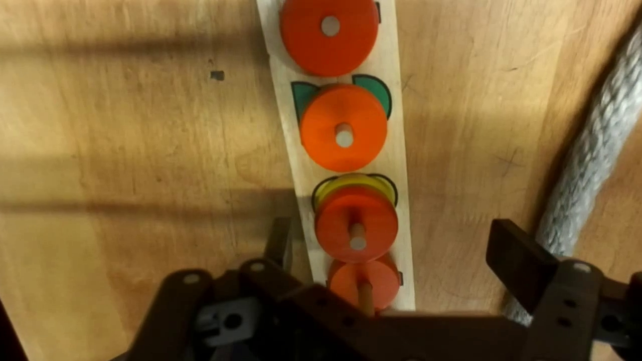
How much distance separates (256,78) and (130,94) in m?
0.060

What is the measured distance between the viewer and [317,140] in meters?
0.151

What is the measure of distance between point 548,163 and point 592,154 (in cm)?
1.9

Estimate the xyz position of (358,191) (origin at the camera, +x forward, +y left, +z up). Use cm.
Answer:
(15.4, -1.5, -0.4)

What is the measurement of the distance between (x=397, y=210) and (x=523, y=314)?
3.66 inches

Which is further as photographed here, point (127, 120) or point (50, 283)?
point (50, 283)

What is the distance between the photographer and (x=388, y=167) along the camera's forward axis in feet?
0.578

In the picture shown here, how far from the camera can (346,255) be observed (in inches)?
6.38

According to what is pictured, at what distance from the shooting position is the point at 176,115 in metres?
0.175

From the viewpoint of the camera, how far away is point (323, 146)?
0.499 feet

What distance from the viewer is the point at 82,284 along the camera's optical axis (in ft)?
0.718

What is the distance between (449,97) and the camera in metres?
0.166

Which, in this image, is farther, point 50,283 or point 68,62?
point 50,283

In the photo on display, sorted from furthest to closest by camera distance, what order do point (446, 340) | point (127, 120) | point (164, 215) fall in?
1. point (164, 215)
2. point (127, 120)
3. point (446, 340)

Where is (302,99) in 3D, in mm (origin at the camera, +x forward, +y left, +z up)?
(160, 9, 36)

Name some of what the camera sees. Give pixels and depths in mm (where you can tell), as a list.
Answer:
- pale pegged board (395, 155): 174 mm
- white rope (577, 191)
- yellow circle (356, 180): 163 mm
- orange circle (333, 221): 156 mm

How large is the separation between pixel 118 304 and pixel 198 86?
0.482 feet

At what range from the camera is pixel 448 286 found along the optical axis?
208mm
